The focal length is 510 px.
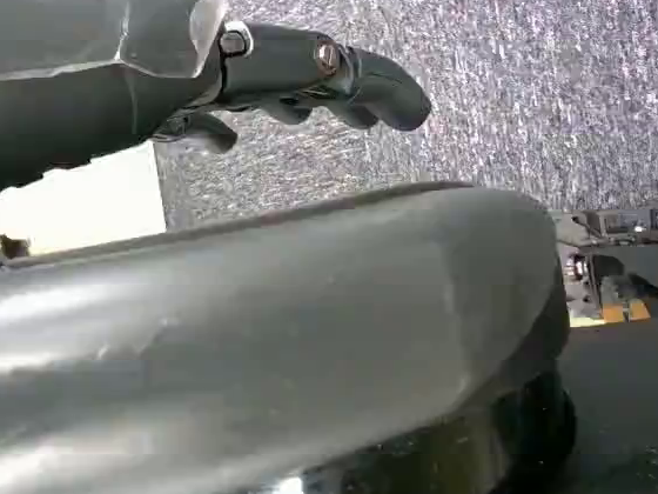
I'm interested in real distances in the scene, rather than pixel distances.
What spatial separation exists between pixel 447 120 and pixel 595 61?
225 mm

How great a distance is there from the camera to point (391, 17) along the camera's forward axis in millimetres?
869

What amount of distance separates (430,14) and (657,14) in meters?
0.32

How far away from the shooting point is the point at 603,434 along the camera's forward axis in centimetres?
10.0

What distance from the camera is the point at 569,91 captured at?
0.69 metres

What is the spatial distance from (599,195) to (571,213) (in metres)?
0.04

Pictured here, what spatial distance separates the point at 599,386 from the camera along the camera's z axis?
0.12m

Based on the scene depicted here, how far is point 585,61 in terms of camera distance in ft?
2.21

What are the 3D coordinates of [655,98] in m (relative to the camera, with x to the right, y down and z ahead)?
(0.389, -0.178, 0.623)

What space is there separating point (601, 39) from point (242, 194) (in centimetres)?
76.5

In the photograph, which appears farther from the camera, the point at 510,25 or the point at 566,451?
the point at 510,25

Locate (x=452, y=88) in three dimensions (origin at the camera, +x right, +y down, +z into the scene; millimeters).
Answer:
(195, -251, 812)

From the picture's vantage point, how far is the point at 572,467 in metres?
0.09

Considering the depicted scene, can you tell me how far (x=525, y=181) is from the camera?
75.0cm

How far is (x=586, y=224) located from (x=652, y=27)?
24.3cm

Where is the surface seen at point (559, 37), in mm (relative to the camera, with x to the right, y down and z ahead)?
(309, -282, 693)

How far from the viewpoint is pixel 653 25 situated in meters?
0.61

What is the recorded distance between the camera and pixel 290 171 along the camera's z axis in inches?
42.19

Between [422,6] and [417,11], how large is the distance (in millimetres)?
10
